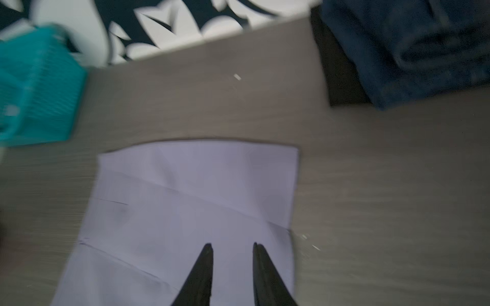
**Question:** How much should the claw move across and up or down to aim at the denim (cm)?
**Answer:** right by 21.0, up by 10.0

**Question:** how much do we shift the wrist sideways to center the fingers on the fabric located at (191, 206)
Use cm.
**Answer:** left by 7.3

**Question:** Could you tell me how far to the left or right the black skirt is from the fingers (cm)?
**Answer:** right by 16.0

**Question:** What is the vertical displacement of the black skirt from the gripper axis in the gripper frame (cm)?
**Answer:** up by 6.7

**Question:** What forward distance along the gripper's axis separates the fingertips from the fabric (cm)? Leave out the unit.
**Answer:** 16.5

